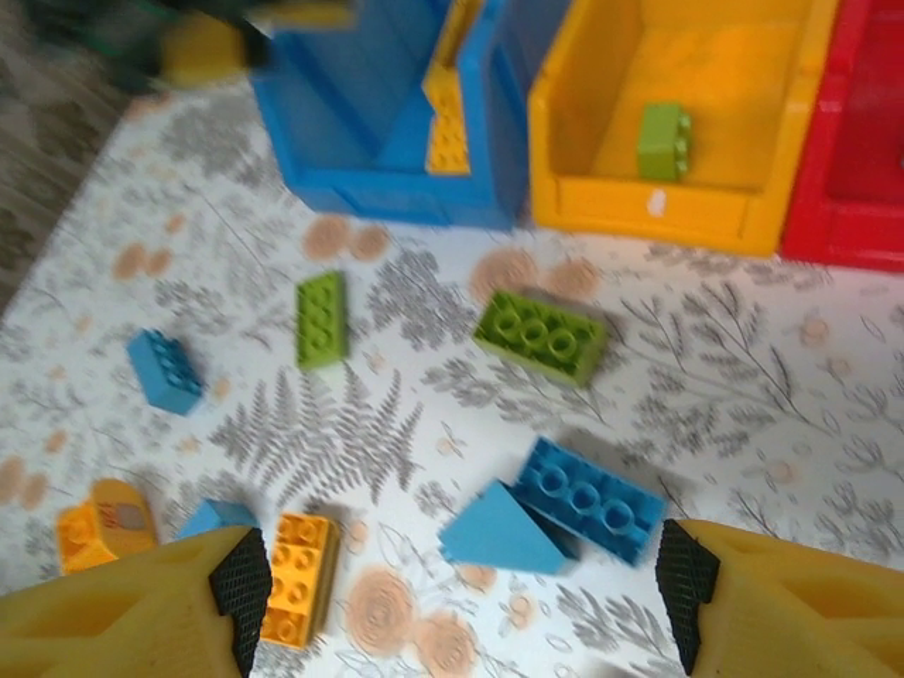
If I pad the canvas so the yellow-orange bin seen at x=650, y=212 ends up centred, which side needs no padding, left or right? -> left
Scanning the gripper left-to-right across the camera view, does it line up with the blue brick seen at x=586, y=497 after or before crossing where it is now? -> after
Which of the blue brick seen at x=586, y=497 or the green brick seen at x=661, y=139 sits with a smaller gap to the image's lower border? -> the blue brick
